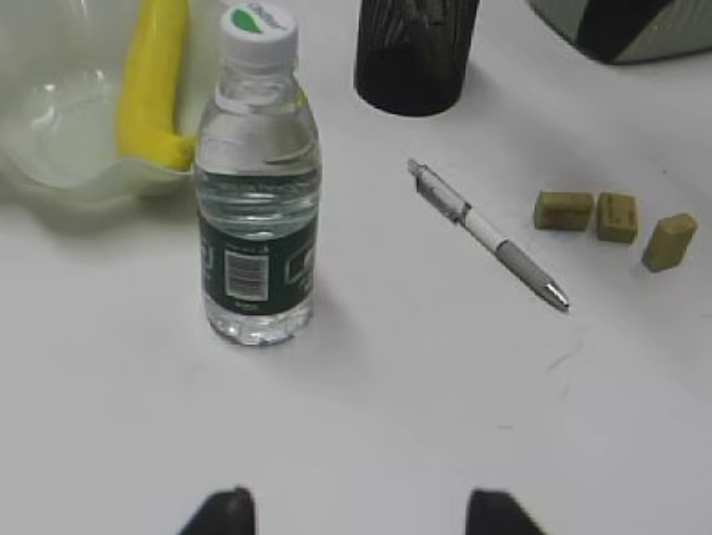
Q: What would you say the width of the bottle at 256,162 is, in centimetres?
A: About 5.6 centimetres.
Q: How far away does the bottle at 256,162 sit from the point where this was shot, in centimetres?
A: About 38.4 centimetres.
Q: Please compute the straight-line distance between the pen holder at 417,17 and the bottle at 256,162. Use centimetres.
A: About 23.7 centimetres.
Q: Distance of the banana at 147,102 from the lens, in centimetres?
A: About 54.3 centimetres.
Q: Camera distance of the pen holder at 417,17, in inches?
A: About 22.3 inches.
